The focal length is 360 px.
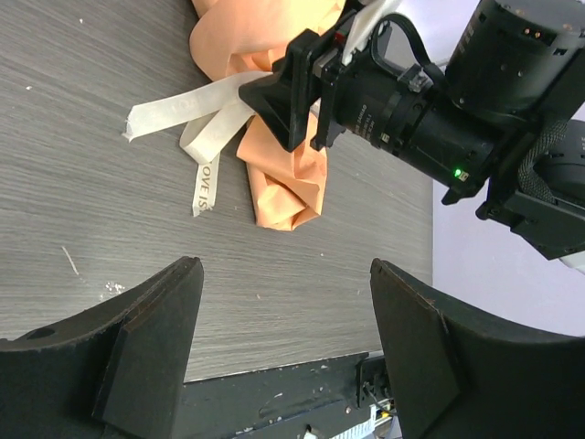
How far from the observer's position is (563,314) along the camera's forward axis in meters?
0.721

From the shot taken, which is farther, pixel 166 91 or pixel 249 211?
pixel 249 211

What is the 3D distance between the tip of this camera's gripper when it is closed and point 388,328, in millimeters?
48

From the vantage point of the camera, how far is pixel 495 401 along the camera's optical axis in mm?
62

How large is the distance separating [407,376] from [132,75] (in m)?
0.316

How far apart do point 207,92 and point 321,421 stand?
432 mm

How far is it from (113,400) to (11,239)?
22.1 centimetres

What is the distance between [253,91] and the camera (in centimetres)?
30.1

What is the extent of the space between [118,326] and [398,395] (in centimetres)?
8.6

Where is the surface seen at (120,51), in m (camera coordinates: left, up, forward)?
(0.146, 0.143, 0.299)

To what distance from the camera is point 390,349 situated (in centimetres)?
12.1

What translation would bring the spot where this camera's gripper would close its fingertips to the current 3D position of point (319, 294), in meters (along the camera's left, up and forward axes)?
(-0.039, -0.082, 0.348)

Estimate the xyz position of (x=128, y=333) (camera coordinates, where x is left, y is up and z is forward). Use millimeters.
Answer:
(38, -26, 82)

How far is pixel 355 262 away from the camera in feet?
1.895

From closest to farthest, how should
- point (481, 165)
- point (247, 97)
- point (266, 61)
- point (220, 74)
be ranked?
point (481, 165) → point (247, 97) → point (220, 74) → point (266, 61)

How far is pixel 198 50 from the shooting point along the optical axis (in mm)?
341

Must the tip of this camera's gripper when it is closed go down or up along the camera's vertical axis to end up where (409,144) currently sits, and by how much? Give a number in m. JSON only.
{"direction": "up", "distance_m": 0.069}

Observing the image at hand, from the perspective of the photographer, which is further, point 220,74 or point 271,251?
point 271,251

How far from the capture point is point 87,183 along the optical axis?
0.898 feet

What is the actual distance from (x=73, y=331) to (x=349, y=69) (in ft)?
0.712

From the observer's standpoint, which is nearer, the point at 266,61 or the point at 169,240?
the point at 169,240

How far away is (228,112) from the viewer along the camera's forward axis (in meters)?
0.344

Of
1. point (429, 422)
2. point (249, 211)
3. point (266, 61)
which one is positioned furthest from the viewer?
point (249, 211)

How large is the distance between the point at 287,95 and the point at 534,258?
0.742 metres

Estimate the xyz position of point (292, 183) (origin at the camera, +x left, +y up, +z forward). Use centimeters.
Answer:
(0.0, 3.8, 36.1)

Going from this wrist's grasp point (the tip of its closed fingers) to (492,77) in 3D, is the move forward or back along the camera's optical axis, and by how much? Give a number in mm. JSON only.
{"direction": "forward", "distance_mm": 36}

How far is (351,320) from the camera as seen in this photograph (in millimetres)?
557
